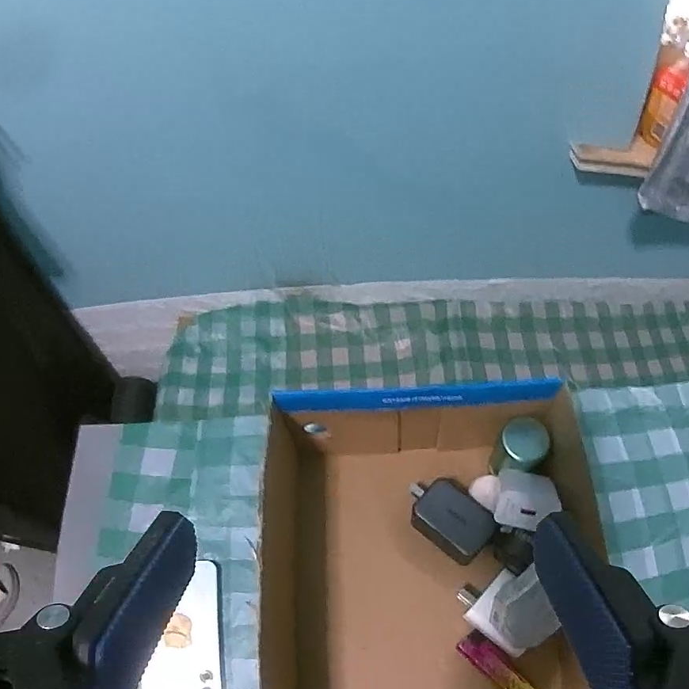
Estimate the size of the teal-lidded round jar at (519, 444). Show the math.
Actual size ≈ 4.4 cm
Opposite edges: (519, 417), (519, 470)
Size in pixels = 470 − 417 = 53 px
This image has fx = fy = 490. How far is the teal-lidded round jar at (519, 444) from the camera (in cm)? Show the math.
Depth = focal length × actual size / size in pixels = 490 × 4.4 / 53 = 40.7 cm
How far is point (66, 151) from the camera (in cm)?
63.5
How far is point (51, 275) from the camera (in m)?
0.873
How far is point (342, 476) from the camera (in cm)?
44.2
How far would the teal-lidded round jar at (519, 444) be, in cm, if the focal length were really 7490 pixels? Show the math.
Depth = focal length × actual size / size in pixels = 7490 × 4.4 / 53 = 621.8 cm
